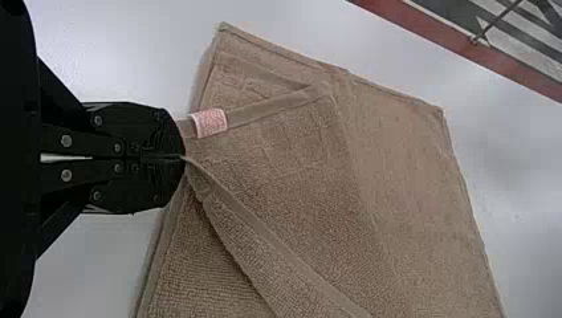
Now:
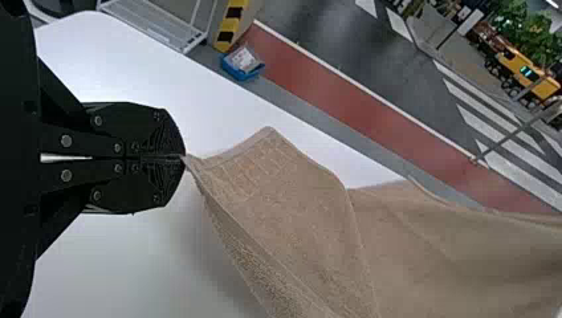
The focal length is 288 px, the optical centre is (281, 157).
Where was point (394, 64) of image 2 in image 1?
out of view
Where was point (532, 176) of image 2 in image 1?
[534, 49]
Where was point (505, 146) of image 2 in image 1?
[506, 19]
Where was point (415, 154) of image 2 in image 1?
hidden
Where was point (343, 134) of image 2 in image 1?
hidden
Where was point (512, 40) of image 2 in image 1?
out of view
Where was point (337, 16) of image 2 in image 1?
out of view
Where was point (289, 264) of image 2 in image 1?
[259, 109]
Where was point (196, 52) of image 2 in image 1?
out of view
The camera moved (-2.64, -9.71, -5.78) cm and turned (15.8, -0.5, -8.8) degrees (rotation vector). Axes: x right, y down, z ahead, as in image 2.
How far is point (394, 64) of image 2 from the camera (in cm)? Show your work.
Same point in image 1: out of view, so can't triangulate
Estimated depth ~ 425.1 cm
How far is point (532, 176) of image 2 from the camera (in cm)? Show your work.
Same point in image 1: (534, 49)
Lens distortion: small
Corrected for the turn = (534, 49) rotated by (-15.8, 0.5, 8.8) degrees = (534, 170)
Parallax in y = 170 - 176 = -6 px, too small to triangulate
Estimated depth ~ 384.3 cm
